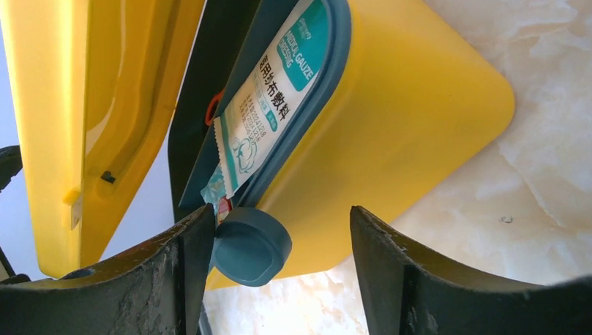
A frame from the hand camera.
**Question:** Depth to the surface at (527,167), please. In cm, please. Use a full sentence.
**Answer:** The camera is separated from the surface at (527,167) by 16.3 centimeters.

**Question:** Along the viewing direction, how far away is the surface at (289,303) in cm? Use a full sentence.
**Answer:** From the lens, the surface at (289,303) is about 34.2 centimeters away.

**Question:** Which of the surface at (432,71) and the surface at (155,207) is at the greater distance from the camera? Use a full sentence.
**Answer:** Of the pair the surface at (432,71) and the surface at (155,207), the one farther out is the surface at (155,207).

**Question:** Between the surface at (382,267) and the surface at (475,244), which is at greater depth? Use a full sentence.
**Answer:** Between the surface at (382,267) and the surface at (475,244), the object deeper in the scene is the surface at (475,244).

**Question:** From where this photo was taken, how far away is the surface at (371,220) in cm? Use a full sentence.
**Answer:** The surface at (371,220) lies at roughly 12.0 centimeters from the camera.

**Question:** So how far is the surface at (289,303) from the surface at (371,220) in cm? Use a full sentence.
**Answer:** The surface at (371,220) lies at a distance from the surface at (289,303) of about 25.8 centimeters.

**Question:** The surface at (527,167) to the surface at (155,207), how far in cm? Use a full sentence.
**Answer:** distance from the surface at (527,167) to the surface at (155,207) is roughly 75.2 centimeters

